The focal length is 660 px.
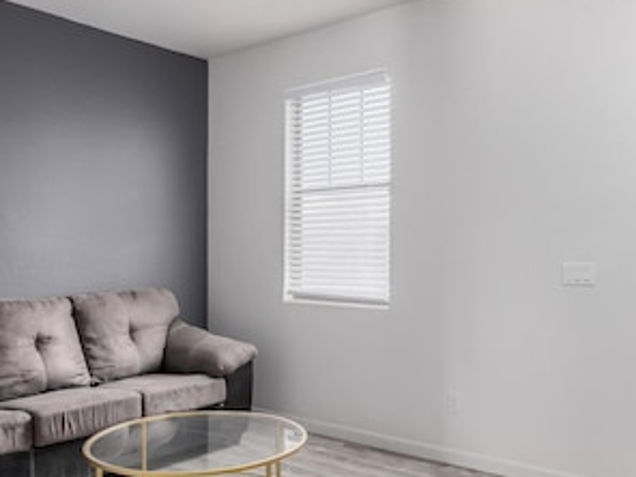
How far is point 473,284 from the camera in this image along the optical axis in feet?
11.9

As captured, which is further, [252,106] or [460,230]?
[252,106]

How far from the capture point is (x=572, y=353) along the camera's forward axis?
3.25 metres

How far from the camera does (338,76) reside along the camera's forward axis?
4.30 meters

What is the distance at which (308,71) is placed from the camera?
448 cm

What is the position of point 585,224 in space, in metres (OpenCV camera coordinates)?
(1.32, -0.07, 3.23)

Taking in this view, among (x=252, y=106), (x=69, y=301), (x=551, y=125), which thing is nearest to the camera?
(x=551, y=125)

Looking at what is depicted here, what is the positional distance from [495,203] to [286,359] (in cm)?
184

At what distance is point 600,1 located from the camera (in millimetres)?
3227

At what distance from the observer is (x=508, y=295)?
349 centimetres

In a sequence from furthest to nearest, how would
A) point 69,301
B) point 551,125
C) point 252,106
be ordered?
point 252,106 → point 69,301 → point 551,125

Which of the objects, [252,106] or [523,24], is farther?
[252,106]

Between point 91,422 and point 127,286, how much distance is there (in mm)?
1472

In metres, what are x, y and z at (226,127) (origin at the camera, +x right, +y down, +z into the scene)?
(-0.67, -0.82, 5.02)

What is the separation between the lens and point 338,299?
435 centimetres

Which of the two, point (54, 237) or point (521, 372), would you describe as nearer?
point (521, 372)

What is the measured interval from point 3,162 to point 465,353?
2.89 m

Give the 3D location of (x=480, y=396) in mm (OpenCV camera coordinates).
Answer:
(891, 866, 3577)

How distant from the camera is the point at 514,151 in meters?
3.49

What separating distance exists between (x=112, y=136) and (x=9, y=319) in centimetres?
146

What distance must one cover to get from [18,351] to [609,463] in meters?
3.05

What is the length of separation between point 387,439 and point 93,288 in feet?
7.02

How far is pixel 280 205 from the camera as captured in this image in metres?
4.65
